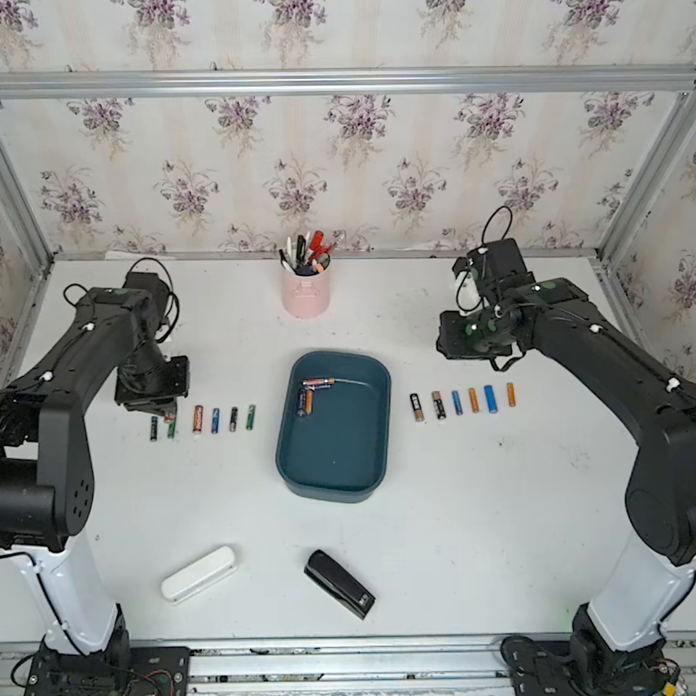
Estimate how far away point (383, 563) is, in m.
0.840
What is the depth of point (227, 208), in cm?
118.6
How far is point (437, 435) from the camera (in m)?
0.972
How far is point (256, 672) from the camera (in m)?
0.763
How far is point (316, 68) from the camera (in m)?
0.967
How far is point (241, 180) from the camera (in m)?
1.132
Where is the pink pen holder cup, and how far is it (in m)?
(304, 299), 1.093 m
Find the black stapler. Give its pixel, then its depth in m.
(347, 593), 0.786 m
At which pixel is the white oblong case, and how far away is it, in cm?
(180, 584), 78.9 cm
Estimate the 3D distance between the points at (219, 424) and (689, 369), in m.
0.828
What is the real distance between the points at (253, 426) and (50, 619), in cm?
43.5
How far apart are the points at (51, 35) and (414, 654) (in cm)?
103.4
